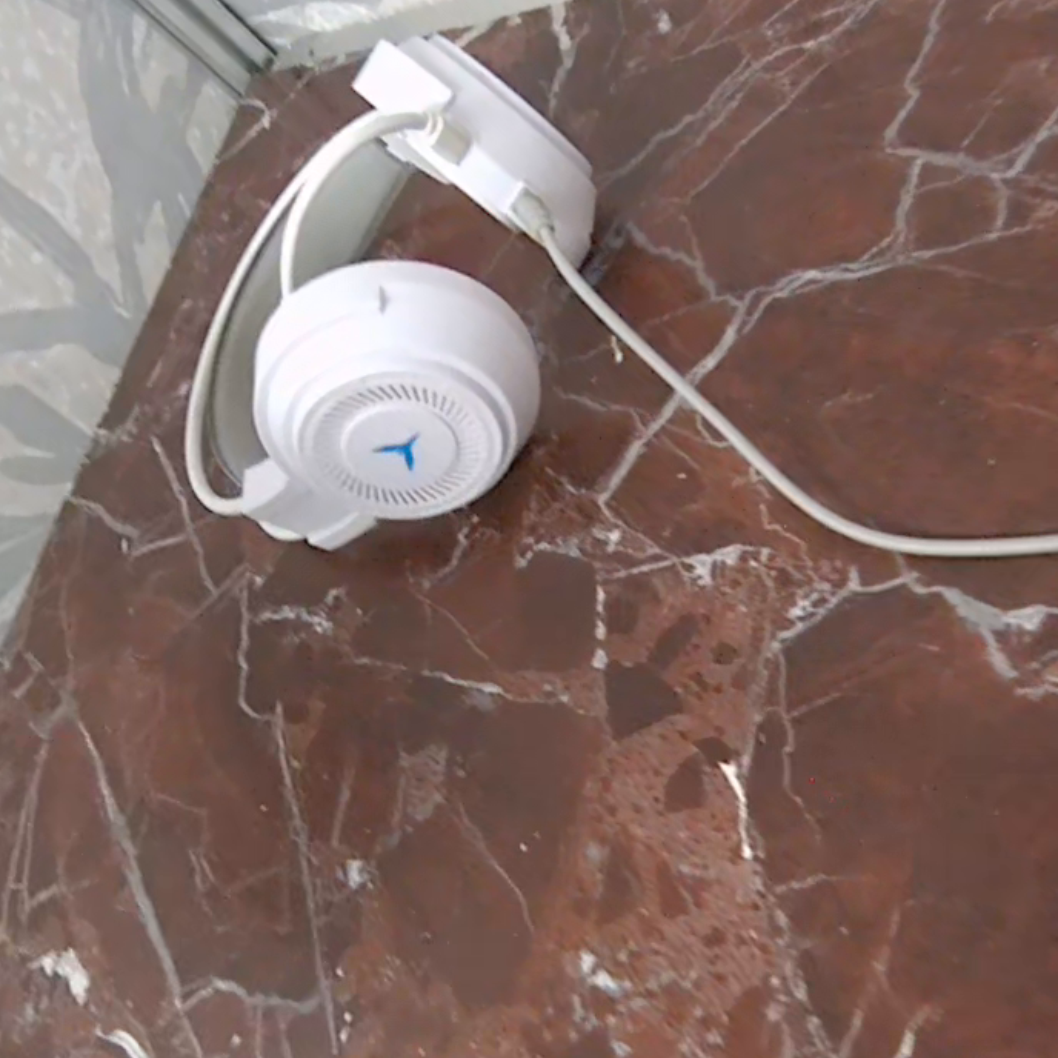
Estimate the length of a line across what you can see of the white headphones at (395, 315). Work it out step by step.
Actual span ≈ 17.3 cm
Opposite edges: (303, 541), (494, 76)
Span in the image = sqrt((494 - 303)^2 + (541 - 76)^2) = 503 px
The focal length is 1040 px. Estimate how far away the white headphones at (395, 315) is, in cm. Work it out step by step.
Distance = focal length * actual span / span in the image = 1040 * 17.3 / 503 = 35.8 cm
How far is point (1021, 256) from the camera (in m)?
0.291
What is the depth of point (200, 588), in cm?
51.1
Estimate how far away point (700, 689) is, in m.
0.313
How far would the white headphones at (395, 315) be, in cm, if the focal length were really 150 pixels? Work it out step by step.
Distance = focal length * actual span / span in the image = 150 * 17.3 / 503 = 5.2 cm
